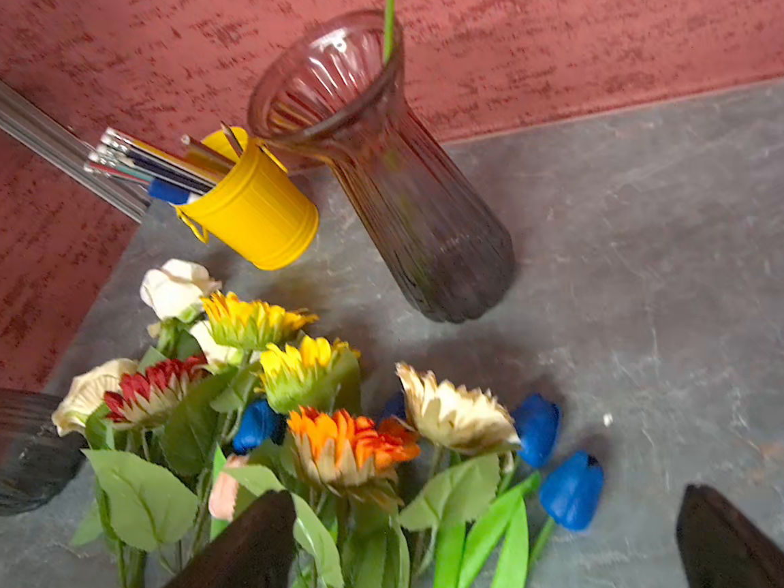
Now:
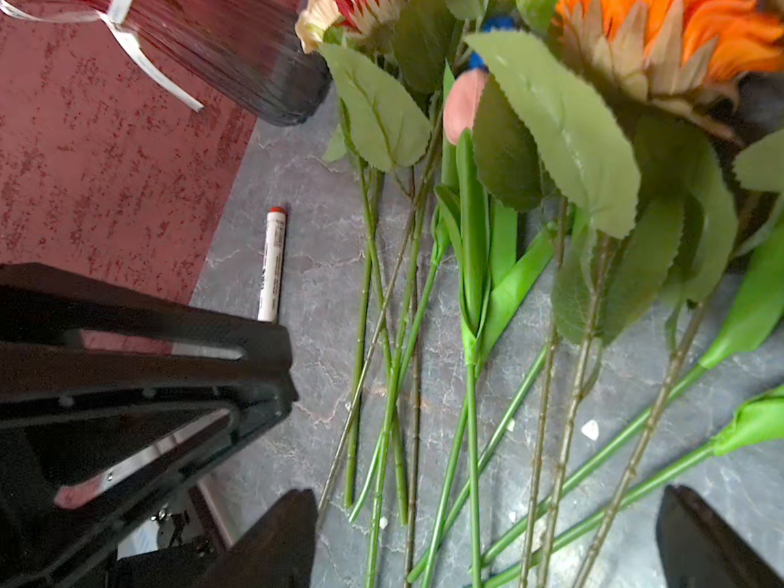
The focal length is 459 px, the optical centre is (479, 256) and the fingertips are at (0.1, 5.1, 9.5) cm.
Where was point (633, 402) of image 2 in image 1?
out of view
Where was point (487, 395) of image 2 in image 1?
out of view
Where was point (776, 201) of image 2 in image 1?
[431, 532]
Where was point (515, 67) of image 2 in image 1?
[257, 483]
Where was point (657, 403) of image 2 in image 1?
out of view
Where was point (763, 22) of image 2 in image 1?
[393, 444]
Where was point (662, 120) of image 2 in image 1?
[355, 501]
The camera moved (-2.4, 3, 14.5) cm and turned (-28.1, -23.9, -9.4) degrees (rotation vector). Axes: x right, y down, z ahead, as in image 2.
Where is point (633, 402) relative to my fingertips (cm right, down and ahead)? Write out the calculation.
In image 1: out of view, so can't triangulate
Estimated depth ≈ 21.9 cm
Right of the camera ≈ 7.3 cm
Down from the camera ≈ 6.5 cm
From the fingertips = (right, down, depth) - fingertips = (7.3, 6.5, 21.9) - (0.1, 5.1, 9.5) = (7.2, 1.4, 12.4) cm
Is that point where the fingertips would close? no
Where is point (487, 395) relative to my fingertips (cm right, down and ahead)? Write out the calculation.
In image 1: out of view, so can't triangulate
Estimated depth ≈ 27.0 cm
Right of the camera ≈ 0.5 cm
Down from the camera ≈ 7.6 cm
From the fingertips = (right, down, depth) - fingertips = (0.5, 7.6, 27.0) - (0.1, 5.1, 9.5) = (0.4, 2.5, 17.5) cm
Is that point where the fingertips would close? no
